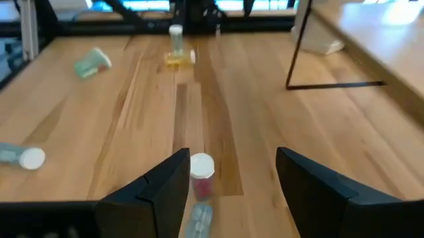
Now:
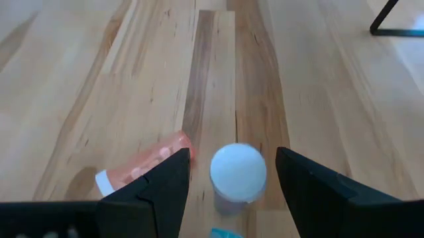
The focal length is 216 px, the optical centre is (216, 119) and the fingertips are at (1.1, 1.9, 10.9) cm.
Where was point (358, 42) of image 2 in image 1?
[278, 95]
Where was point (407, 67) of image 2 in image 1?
[307, 108]
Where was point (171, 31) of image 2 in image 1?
[159, 99]
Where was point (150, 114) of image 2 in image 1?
[151, 152]
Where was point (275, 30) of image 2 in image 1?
[227, 93]
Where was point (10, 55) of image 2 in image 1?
[54, 125]
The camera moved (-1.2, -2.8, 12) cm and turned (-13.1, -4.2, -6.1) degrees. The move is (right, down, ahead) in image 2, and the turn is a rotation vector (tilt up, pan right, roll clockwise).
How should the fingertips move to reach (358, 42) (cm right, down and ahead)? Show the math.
Match in image 1: (278, 95)
Lens distortion: small
Without the rotation = (278, 95) rotated by (13.1, 4.2, 6.1) degrees = (304, 50)
Shift in x = 304 − 358 = -54 px
Pixels from centre = 304 − 216 = 88 px
Depth = (focal length × move right − pixels from centre × move ahead) ÷ shift = (216 × (-1.2) − 88 × 12) ÷ (-54) = (-259.2 − 1056) ÷ (-54) = -1315.2 ÷ (-54) = 24.4 cm
Right of the camera ≈ 16.3 cm
Down from the camera ≈ -8.8 cm
From the fingertips = (right, down, depth) − fingertips = (16.3, -8.8, 24.4) − (1.1, 1.9, 10.9) = (15.2, -10.7, 13.5) cm
Between the fingers? no
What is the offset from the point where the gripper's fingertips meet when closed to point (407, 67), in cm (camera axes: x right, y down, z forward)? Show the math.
Match in image 1: (307, 108)
Lens distortion: small
Without the rotation = (307, 108) rotated by (13.1, 4.2, 6.1) degrees = (333, 67)
Shift in x = 333 − 407 = -74 px
Pixels from centre = 333 − 216 = 117 px
Depth = (focal length × move right − pixels from centre × move ahead) ÷ shift = (216 × (-1.2) − 117 × 12) ÷ (-74) = (-259.2 − 1404) ÷ (-74) = -1663.2 ÷ (-74) = 22.5 cm
Right of the camera ≈ 20.2 cm
Down from the camera ≈ -5.5 cm
From the fingertips = (right, down, depth) − fingertips = (20.2, -5.5, 22.5) − (1.1, 1.9, 10.9) = (19.1, -7.4, 11.6) cm
Between the fingers? no
